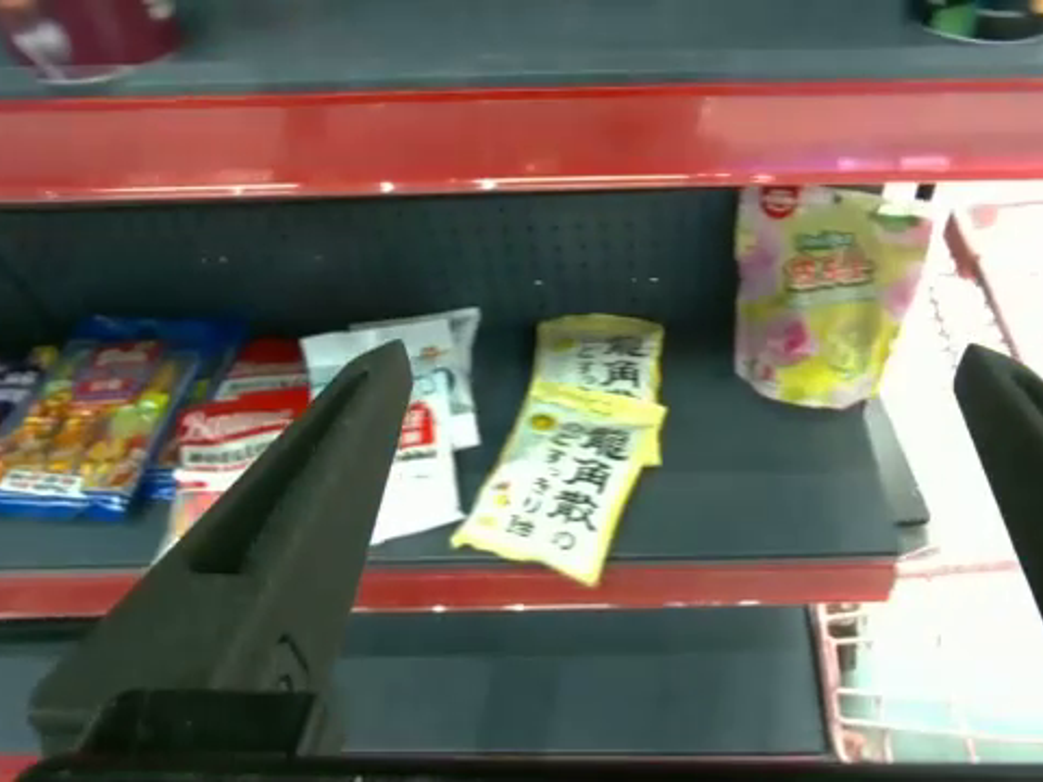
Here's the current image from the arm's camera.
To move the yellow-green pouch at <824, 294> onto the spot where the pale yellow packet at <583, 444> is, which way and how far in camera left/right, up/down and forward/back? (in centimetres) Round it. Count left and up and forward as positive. [22, -14, 1]
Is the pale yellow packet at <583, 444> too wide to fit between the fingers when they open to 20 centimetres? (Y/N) N.
